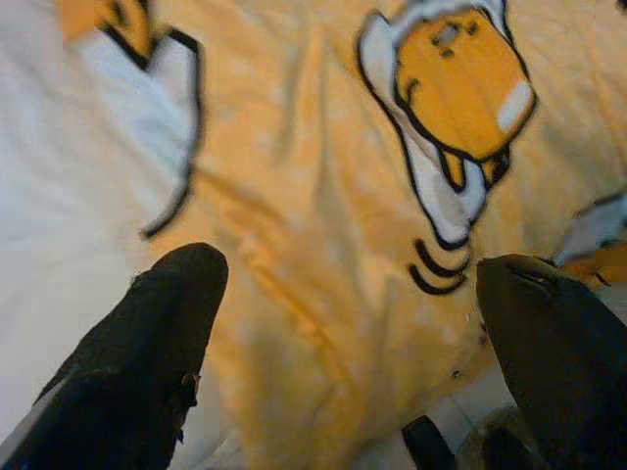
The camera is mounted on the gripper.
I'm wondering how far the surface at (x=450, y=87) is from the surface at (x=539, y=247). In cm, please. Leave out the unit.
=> 12.9
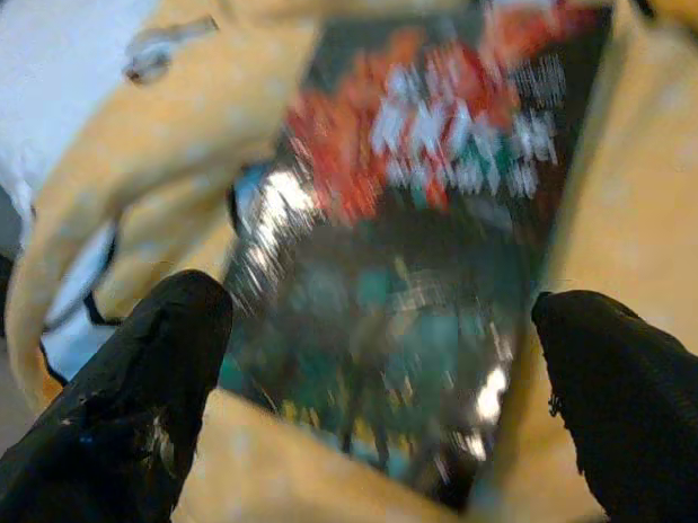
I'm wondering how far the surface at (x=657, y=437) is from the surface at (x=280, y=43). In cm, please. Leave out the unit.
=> 24.0
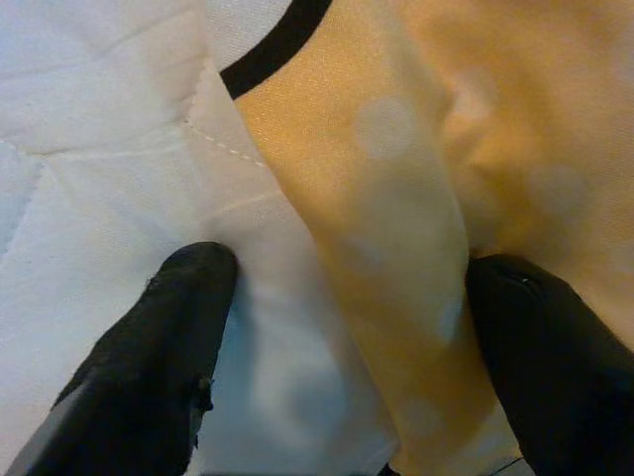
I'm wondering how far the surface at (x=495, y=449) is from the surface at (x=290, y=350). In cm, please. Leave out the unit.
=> 5.4
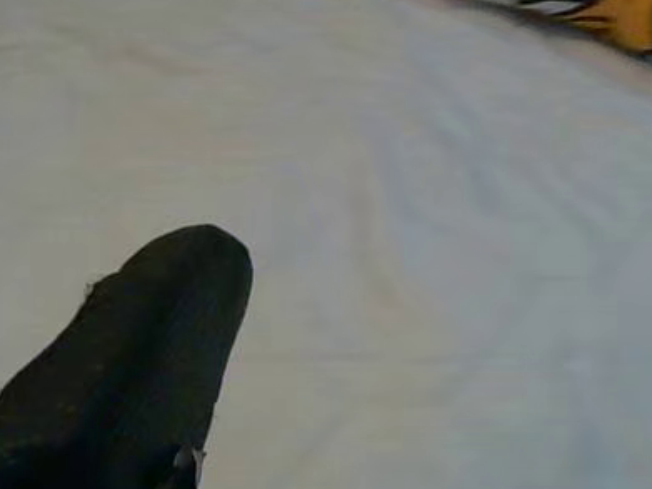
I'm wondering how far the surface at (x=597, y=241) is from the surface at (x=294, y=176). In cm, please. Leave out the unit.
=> 18.3
